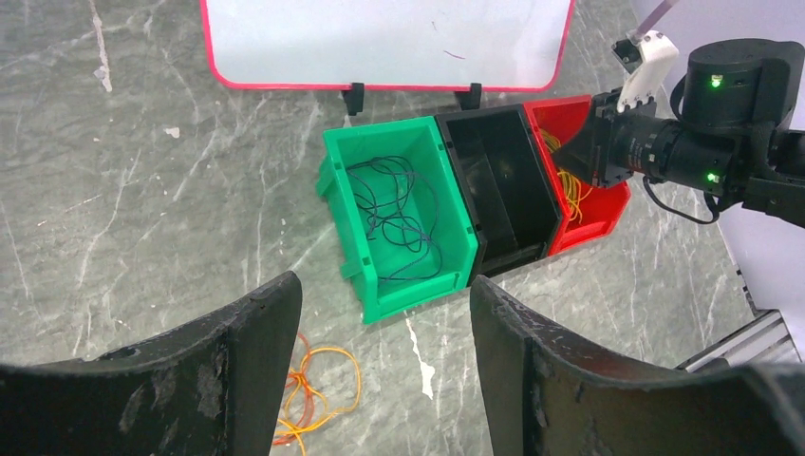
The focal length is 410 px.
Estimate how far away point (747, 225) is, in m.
0.705
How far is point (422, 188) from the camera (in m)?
0.453
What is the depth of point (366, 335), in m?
0.424
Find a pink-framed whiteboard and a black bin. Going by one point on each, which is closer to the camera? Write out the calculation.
Pink-framed whiteboard: at (395, 45), depth ≈ 44.8 cm
Black bin: at (487, 135), depth ≈ 51.4 cm
Comparison: 44.8 < 51.4
Answer: pink-framed whiteboard
